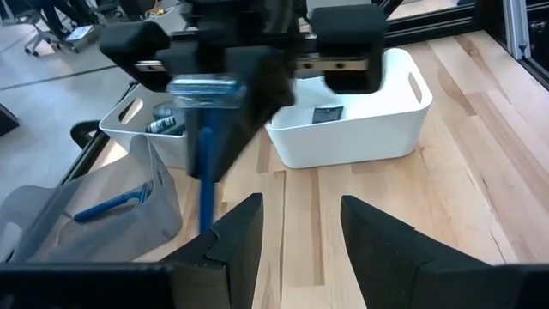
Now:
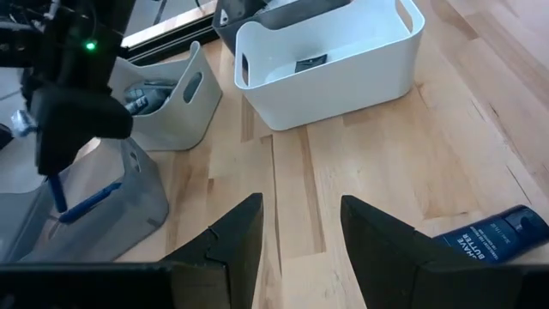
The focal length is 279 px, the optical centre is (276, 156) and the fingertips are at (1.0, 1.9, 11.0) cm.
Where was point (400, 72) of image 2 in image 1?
[406, 136]
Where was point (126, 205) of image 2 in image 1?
[140, 214]
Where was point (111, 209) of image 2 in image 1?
[126, 216]
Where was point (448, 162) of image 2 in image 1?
[440, 220]
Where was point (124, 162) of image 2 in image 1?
[146, 173]
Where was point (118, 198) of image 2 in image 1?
[134, 206]
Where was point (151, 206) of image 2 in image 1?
[165, 218]
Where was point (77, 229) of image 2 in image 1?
[90, 230]
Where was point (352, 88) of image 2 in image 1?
[363, 143]
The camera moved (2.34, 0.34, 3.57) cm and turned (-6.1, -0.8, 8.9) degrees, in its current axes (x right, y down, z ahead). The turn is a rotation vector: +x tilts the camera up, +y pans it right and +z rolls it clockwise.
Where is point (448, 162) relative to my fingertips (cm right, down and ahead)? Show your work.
In image 1: (440, 220)
Lens distortion: small
Corrected for the turn = (440, 220) rotated by (6.1, 0.8, -8.9) degrees = (449, 164)
Disparity in y = 164 - 162 = 2 px, too small to triangulate
Estimated depth ~ 25.5 cm
Right of the camera = (x - centre x) * depth / focal length = (448 - 276) * 25.5 / 279 = 15.7 cm
Down from the camera = (y - centre y) * depth / focal length = (162 - 156) * 25.5 / 279 = 0.5 cm
Offset = (right, down, depth) - fingertips = (15.7, 0.5, 25.5) - (1.0, 1.9, 11.0) = (14.7, -1.4, 14.5) cm
Between the fingers? no
